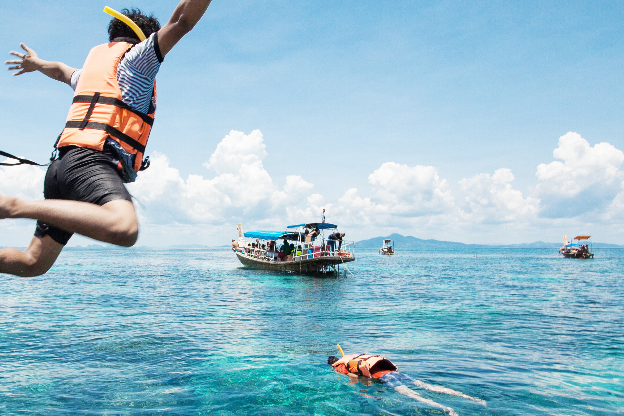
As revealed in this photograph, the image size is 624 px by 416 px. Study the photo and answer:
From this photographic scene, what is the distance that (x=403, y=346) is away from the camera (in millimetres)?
16681

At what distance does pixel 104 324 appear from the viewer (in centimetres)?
1922

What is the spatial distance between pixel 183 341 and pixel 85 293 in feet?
66.3

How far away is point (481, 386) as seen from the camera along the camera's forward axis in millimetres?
11962

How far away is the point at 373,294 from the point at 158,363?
23.7 metres

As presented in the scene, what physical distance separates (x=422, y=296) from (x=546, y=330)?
45.4 ft

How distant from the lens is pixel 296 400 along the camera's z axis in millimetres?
10330

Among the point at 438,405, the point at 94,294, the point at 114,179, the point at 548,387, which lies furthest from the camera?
the point at 94,294

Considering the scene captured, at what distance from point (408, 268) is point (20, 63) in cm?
7411

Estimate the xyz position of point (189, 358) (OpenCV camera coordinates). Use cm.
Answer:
(-350, 430, 1379)

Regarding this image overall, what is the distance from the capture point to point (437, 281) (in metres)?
48.8

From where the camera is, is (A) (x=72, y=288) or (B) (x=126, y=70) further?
(A) (x=72, y=288)

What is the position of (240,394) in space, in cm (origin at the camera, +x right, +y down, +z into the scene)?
(-155, 403, 1050)

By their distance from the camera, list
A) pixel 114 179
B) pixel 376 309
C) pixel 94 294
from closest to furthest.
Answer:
pixel 114 179 → pixel 376 309 → pixel 94 294

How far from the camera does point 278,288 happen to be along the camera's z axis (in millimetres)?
38059

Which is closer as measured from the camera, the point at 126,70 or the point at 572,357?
the point at 126,70

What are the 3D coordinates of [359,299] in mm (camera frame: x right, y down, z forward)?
(2588, 5638, 31422)

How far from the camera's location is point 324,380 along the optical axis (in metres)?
11.9

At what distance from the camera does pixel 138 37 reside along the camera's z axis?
12.3 feet

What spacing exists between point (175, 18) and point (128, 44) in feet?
1.74

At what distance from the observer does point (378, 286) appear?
41645mm

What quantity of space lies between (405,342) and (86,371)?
34.0 ft

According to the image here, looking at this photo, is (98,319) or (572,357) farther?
(98,319)
